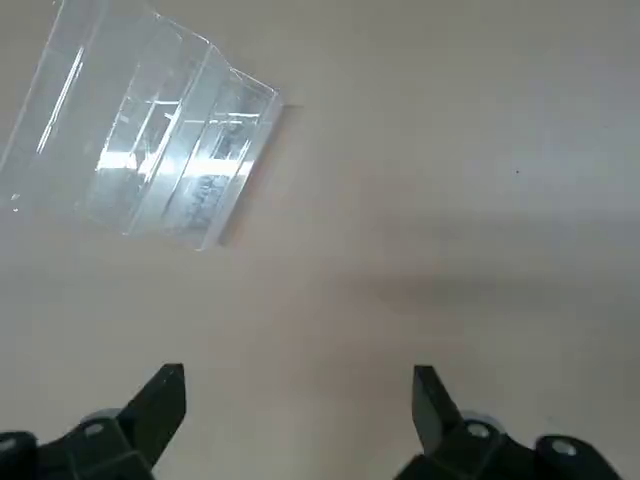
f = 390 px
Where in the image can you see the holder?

column 150, row 150

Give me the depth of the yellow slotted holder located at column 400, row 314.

Not in view.

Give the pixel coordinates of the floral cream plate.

Floral cream plate not found.

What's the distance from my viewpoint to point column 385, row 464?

About 60.3cm.

